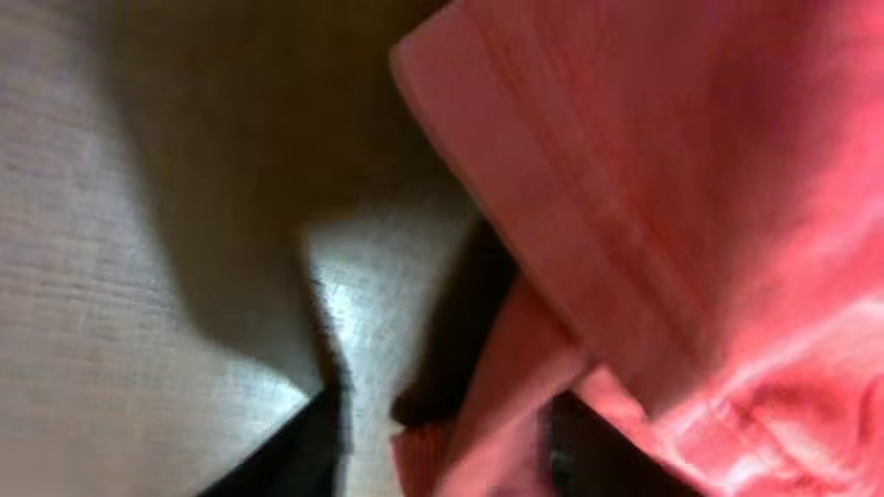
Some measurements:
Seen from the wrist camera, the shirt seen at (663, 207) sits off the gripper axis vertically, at 5cm up.
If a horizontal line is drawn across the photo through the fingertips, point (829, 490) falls below it.
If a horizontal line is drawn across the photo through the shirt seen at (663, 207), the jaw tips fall below it.
